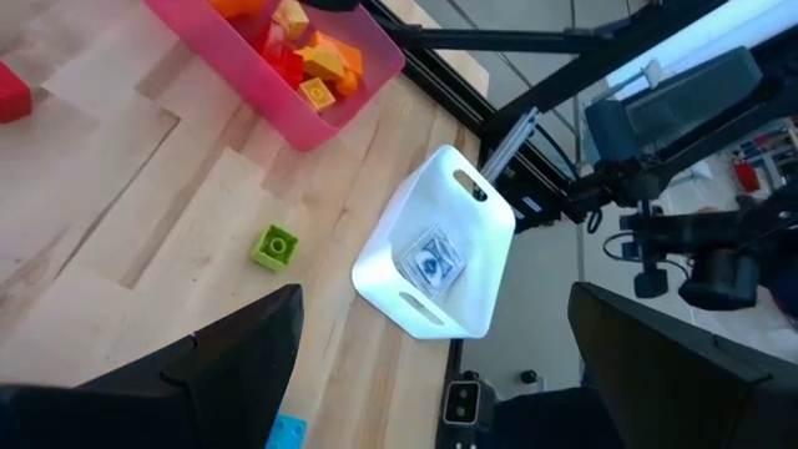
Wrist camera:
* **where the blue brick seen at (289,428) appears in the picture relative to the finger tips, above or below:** below
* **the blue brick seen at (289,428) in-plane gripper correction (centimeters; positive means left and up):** [9.9, -19.9]
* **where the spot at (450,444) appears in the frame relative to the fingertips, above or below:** below
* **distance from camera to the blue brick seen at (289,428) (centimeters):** 31.4
